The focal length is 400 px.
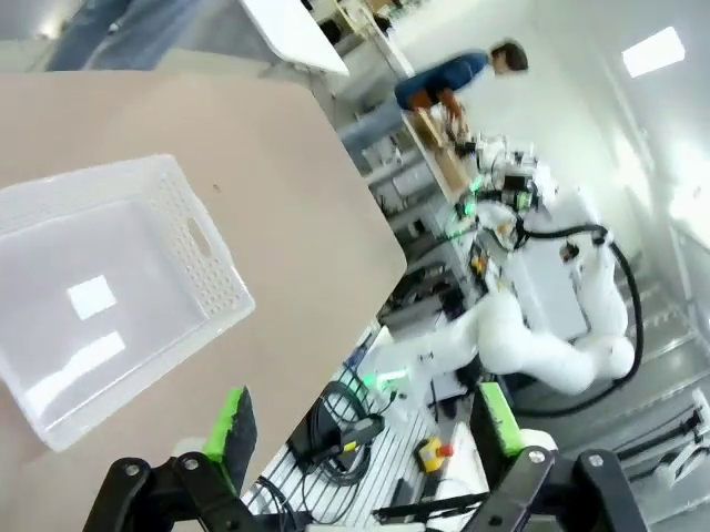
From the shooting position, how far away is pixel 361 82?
4.110 m

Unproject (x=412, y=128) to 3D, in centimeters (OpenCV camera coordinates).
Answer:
(33.6, -83.4, 221.9)

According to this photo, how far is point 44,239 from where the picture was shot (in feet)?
1.065

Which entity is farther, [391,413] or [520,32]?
[520,32]

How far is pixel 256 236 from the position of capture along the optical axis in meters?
0.618

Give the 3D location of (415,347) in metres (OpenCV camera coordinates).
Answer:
(0.152, 0.188, 0.977)

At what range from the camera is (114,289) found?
15.01 inches

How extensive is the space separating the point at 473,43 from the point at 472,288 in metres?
3.011

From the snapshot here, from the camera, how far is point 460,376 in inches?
92.63

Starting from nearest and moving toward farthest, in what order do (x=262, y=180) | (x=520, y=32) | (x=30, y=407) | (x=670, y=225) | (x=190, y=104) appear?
(x=30, y=407) → (x=190, y=104) → (x=262, y=180) → (x=670, y=225) → (x=520, y=32)

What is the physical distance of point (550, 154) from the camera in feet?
13.413

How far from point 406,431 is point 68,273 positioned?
3.079 feet

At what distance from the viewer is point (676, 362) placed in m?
2.863

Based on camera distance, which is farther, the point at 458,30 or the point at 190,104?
the point at 458,30

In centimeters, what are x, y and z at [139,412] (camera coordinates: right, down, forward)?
(-21.7, 14.3, 34.9)

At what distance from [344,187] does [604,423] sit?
138.49 inches

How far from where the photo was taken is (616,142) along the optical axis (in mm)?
3455

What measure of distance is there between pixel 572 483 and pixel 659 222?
172.85 inches

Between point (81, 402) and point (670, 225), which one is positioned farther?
point (670, 225)

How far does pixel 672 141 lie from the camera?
89.22 inches

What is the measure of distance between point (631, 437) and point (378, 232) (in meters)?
3.308

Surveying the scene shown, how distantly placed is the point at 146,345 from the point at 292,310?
0.867 feet

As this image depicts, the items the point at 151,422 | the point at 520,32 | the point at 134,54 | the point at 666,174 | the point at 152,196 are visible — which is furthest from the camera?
the point at 520,32
